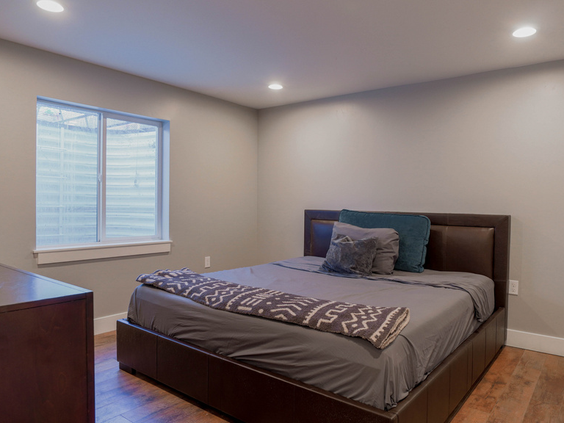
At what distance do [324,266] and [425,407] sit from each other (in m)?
1.65

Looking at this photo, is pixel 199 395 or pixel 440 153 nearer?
pixel 199 395

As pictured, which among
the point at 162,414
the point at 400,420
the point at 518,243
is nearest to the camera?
the point at 400,420

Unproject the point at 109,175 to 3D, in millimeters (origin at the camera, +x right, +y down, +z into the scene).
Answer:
(-1620, -336, 3786)

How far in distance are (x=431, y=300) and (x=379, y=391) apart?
35.7 inches

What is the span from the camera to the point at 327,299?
2.26 m

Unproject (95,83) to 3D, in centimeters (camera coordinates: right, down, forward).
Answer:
(-161, -112, 351)

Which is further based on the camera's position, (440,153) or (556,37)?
(440,153)

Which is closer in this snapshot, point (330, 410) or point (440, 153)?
point (330, 410)

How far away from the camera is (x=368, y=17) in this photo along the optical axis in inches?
94.2

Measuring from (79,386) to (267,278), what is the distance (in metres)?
1.89

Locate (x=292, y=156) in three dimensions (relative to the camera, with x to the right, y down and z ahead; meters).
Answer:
(0.13, -0.66, 4.63)

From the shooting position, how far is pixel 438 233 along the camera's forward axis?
341 centimetres

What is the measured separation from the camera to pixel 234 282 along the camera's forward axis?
109 inches

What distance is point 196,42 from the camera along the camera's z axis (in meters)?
2.88

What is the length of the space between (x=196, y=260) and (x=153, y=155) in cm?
120

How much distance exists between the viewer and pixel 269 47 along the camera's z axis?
294cm

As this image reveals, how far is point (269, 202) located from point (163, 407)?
2.96m

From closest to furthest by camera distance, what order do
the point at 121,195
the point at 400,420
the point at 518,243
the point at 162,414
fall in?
1. the point at 400,420
2. the point at 162,414
3. the point at 518,243
4. the point at 121,195

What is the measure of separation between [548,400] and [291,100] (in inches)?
143

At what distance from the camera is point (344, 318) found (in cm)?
178

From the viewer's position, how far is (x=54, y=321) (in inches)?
40.7

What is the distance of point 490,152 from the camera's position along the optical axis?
3.24 metres
